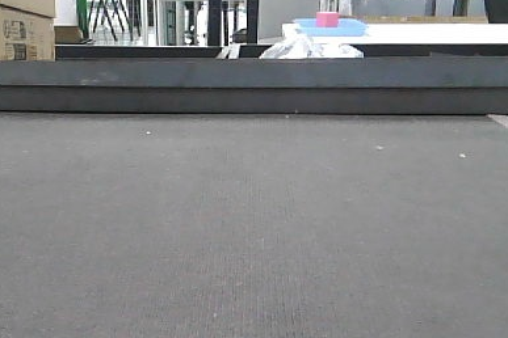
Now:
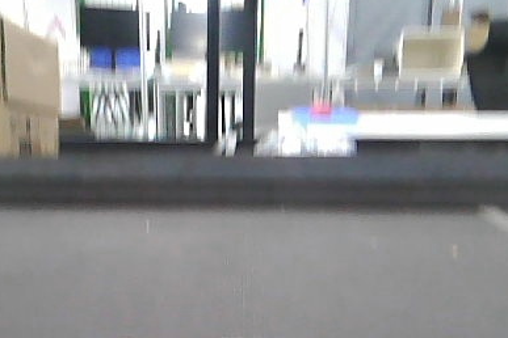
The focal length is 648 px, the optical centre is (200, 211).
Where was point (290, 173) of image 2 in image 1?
[296, 79]
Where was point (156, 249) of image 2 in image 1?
[157, 155]
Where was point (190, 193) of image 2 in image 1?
[192, 99]
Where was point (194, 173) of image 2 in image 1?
[196, 79]
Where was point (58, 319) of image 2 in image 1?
[58, 221]
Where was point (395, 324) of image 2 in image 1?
[400, 226]
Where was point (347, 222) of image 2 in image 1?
[352, 128]
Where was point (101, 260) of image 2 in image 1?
[101, 165]
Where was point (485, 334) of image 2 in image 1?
[491, 236]
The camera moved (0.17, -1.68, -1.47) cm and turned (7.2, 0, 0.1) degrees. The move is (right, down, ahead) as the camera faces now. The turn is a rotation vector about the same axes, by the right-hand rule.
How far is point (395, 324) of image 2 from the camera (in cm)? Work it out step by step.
In image 1: (400, 226)
Lens distortion: small
Corrected for the turn = (400, 226) rotated by (-7.2, 0, -0.1) degrees = (402, 308)
Shift in y = 308 − 324 = -16 px
Pixels from centre = 308 − 211 = 97 px
Depth = (focal length × move down − pixels from centre × move ahead) / shift = (648 × (-1.68) − 97 × (-1.47)) / (-16) = (-1088.64 − (-142.59)) / (-16) = -946.05 / (-16) = 59.1 cm
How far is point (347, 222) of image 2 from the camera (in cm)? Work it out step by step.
In image 1: (352, 128)
Lens distortion: small
Corrected for the turn = (352, 128) rotated by (-7.2, 0, -0.1) degrees = (351, 210)
Shift in y = 210 − 222 = -12 px
Pixels from centre = 210 − 211 = -1 px
Depth = (focal length × move down − pixels from centre × move ahead) / shift = (648 × (-1.68) − (-1) × (-1.47)) / (-12) = (-1088.64 − 1.47) / (-12) = -1090.11 / (-12) = 90.8 cm
